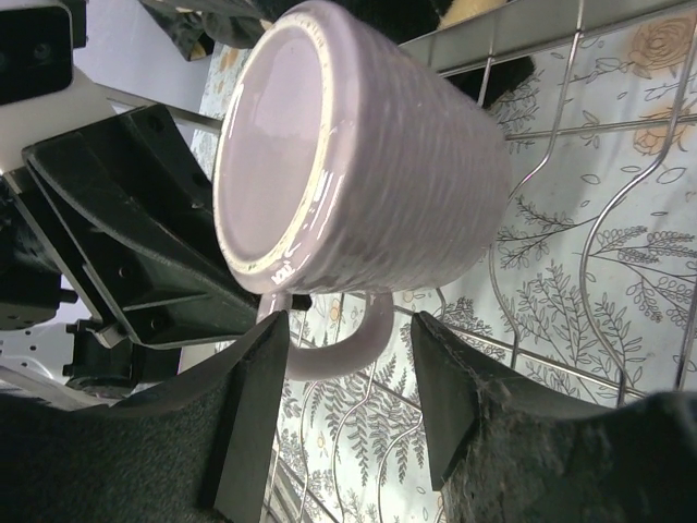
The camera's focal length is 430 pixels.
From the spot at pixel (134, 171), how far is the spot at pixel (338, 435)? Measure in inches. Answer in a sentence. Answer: Going straight from the spot at pixel (134, 171) to the spot at pixel (338, 435) covers 8.8 in.
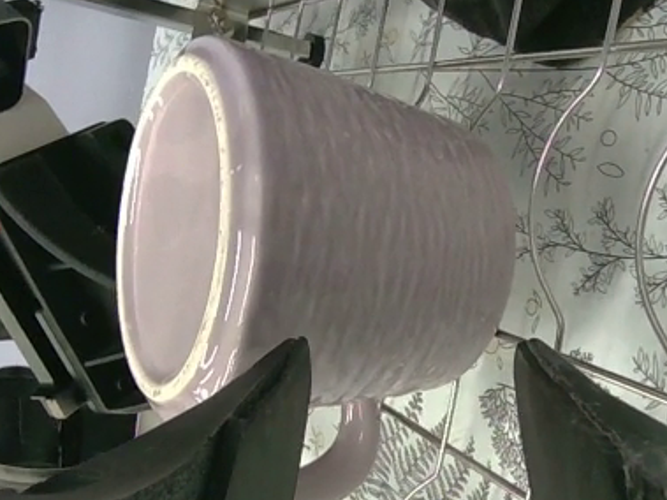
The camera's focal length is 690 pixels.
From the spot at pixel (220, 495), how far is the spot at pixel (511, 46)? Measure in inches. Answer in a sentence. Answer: Going straight from the spot at pixel (220, 495) to the spot at pixel (511, 46) covers 7.8 in.
